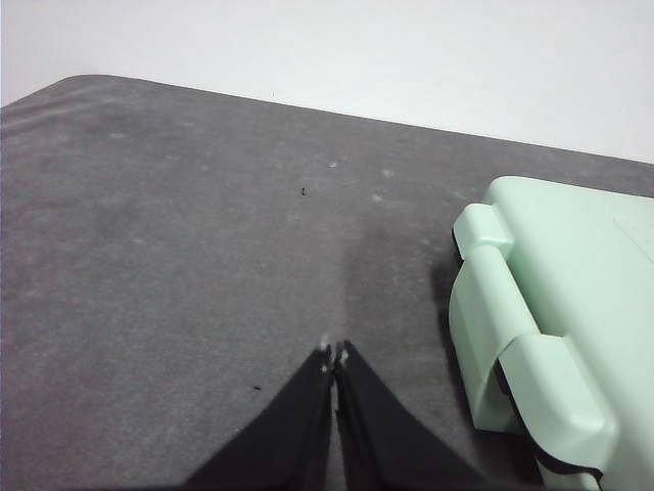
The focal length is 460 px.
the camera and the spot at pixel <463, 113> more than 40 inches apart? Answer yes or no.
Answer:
no
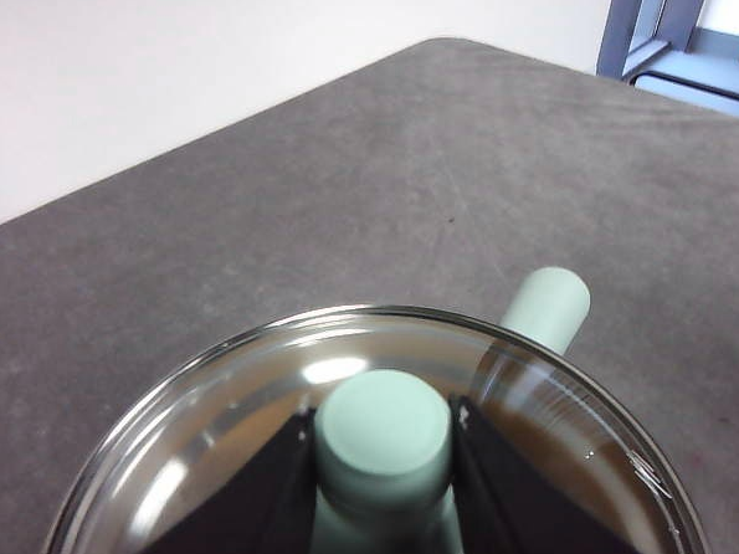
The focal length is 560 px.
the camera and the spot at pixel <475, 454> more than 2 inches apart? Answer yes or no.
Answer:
yes
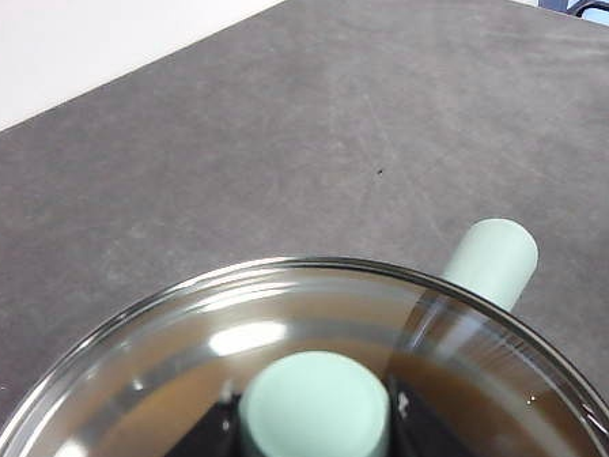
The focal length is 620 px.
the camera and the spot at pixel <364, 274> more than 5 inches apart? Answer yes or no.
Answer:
yes
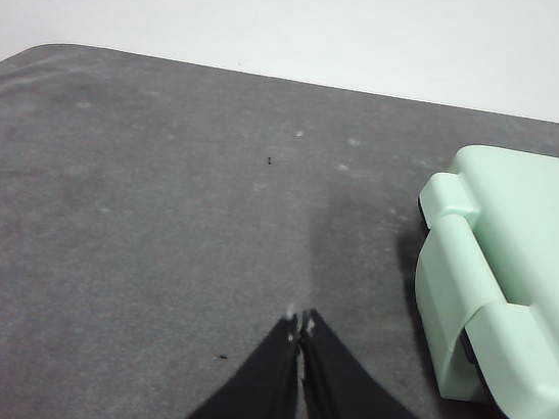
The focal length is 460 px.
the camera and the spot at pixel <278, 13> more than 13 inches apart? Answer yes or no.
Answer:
yes
